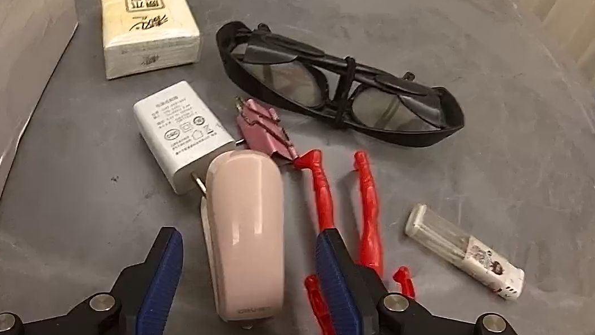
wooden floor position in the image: No wooden floor visible
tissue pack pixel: (147, 28)
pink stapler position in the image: (245, 215)
